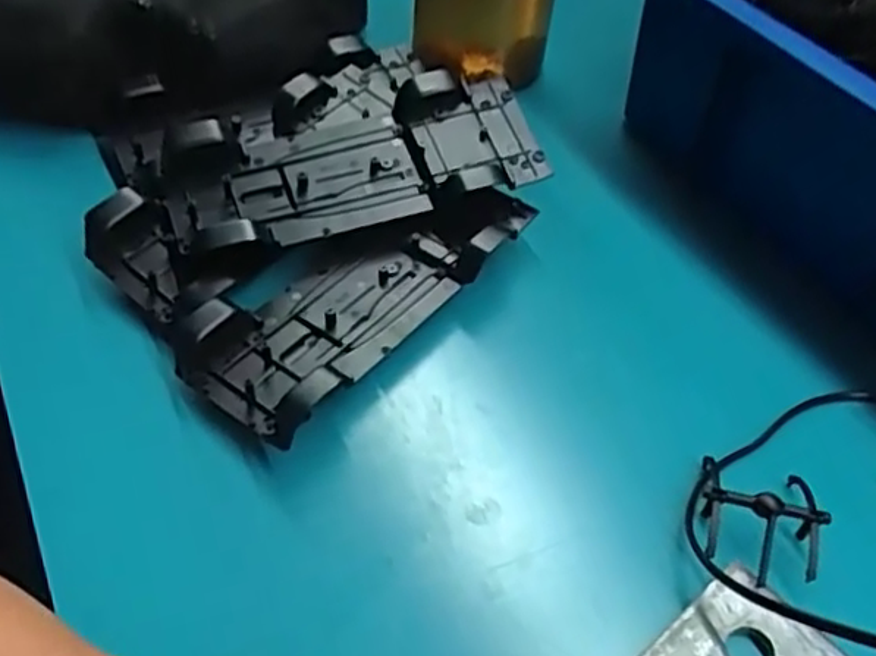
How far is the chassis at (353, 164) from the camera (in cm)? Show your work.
Endpoints: (162, 203), (521, 107)
Actual size ≈ 19.6 cm
Size in pixels = √((521 - 162)² + (203 - 107)²) = 372 px
Focal length ≈ 850 px
Depth = focal length · actual size / size in pixels = 850 · 19.6 / 372 = 44.8 cm
